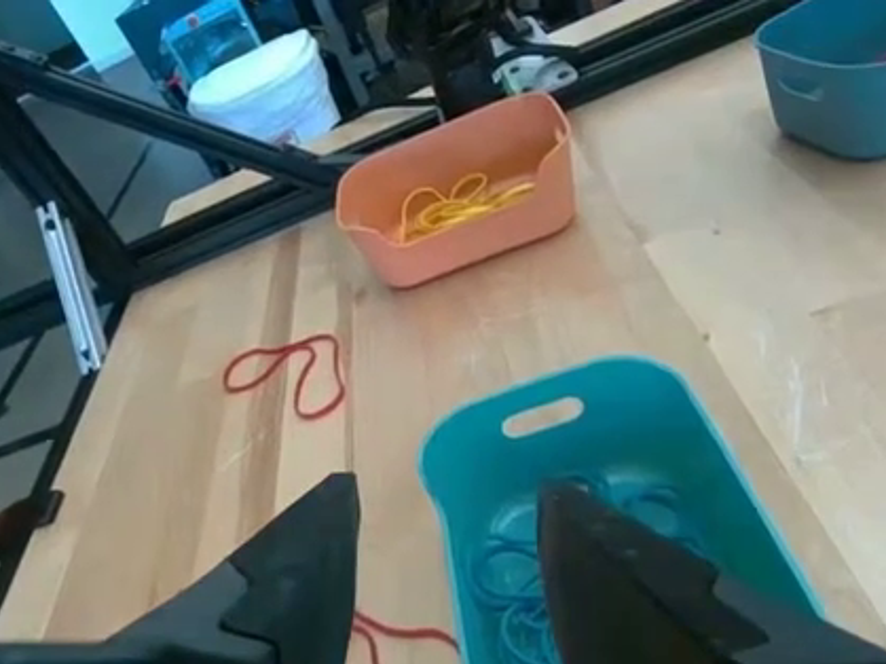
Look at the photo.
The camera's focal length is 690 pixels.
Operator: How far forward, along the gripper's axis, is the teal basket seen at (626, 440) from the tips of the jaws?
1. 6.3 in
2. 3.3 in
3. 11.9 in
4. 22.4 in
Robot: 1. 6.3 in
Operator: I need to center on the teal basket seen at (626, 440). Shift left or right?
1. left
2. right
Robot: 2. right
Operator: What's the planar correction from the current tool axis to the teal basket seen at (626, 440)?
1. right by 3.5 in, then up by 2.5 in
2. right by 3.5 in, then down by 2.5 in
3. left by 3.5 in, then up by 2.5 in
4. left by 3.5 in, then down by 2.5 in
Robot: 2. right by 3.5 in, then down by 2.5 in
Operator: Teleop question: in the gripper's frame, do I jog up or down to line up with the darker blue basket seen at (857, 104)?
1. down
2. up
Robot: 2. up
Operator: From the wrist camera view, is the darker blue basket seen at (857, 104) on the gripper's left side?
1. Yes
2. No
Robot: 2. No
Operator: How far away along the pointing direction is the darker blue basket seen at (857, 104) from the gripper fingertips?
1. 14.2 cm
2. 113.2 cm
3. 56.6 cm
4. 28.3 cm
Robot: 4. 28.3 cm
